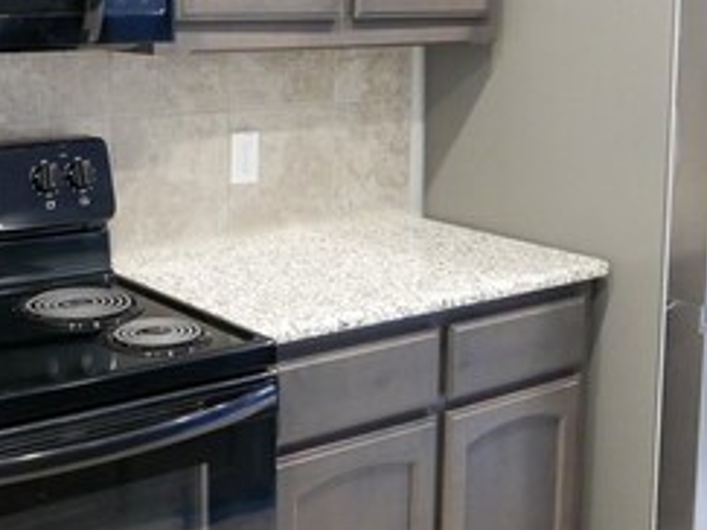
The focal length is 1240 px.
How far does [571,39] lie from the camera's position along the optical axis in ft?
8.47

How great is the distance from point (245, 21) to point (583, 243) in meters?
0.88

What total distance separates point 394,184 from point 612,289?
2.04 ft

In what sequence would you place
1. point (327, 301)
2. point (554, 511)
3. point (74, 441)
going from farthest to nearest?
1. point (554, 511)
2. point (327, 301)
3. point (74, 441)

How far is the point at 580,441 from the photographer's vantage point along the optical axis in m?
2.69

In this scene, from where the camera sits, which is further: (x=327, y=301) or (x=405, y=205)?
(x=405, y=205)

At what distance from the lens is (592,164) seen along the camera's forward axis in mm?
2594

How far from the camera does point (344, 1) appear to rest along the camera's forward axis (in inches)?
94.5

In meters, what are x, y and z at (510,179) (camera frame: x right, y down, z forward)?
(0.35, -0.19, 2.79)

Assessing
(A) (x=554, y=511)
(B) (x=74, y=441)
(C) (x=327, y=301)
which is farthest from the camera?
(A) (x=554, y=511)

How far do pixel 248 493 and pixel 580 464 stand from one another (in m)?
0.94

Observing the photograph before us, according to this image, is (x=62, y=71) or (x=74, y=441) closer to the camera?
(x=74, y=441)

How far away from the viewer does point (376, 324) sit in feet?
7.24

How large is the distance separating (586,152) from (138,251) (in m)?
0.95

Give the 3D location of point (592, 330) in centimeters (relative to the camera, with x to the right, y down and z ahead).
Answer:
(49, 13, 265)

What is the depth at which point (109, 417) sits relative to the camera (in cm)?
180

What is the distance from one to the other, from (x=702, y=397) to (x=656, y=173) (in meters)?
0.45

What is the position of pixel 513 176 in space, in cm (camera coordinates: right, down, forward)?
(35, -20, 278)

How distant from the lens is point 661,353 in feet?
8.37

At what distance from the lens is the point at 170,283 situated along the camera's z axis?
2357 millimetres

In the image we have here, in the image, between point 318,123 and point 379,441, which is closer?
point 379,441

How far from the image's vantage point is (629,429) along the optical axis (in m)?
2.63

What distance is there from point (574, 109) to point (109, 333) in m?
1.13
